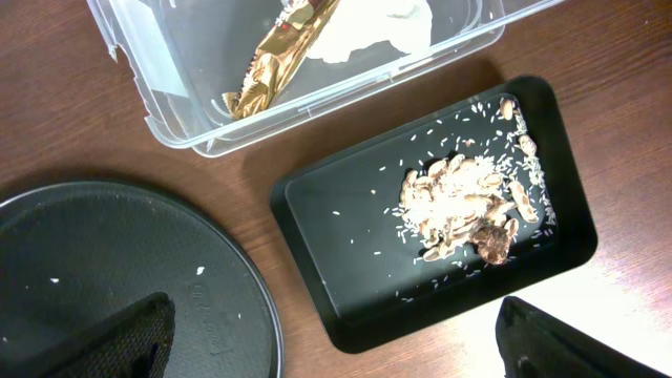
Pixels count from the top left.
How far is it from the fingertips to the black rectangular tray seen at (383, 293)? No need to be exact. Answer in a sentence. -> Distance from the claw tips to the black rectangular tray is estimated at 11in.
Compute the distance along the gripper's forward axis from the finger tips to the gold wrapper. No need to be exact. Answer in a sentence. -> Ignoring sideways offset, the gold wrapper is ahead of the fingertips along the gripper's axis by 9in.
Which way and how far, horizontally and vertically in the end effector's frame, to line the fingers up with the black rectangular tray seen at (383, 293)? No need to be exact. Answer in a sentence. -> The sideways and vertical offset from the gripper's axis to the black rectangular tray seen at (383, 293) is 2in to the right and 7in down.
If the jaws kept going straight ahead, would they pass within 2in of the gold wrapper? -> no
